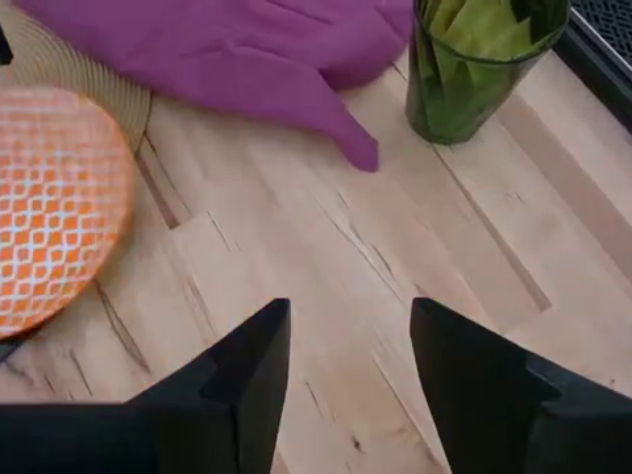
[INFO] estimated 3D distance, the surface at [215, 169] to the surface at [181, 30]: 14.6 centimetres
[INFO] the surface at [537, 91] observed depth: 36.2 centimetres
[INFO] further back: the surface at [215, 169] or the surface at [519, 370]: The surface at [215, 169]
[INFO] the surface at [306, 306] camera range: 31.9 centimetres
[INFO] the surface at [425, 108]/the surface at [427, 335] closer to camera: The surface at [427, 335]
[INFO] the surface at [181, 30] depth estimate: 39.3 centimetres
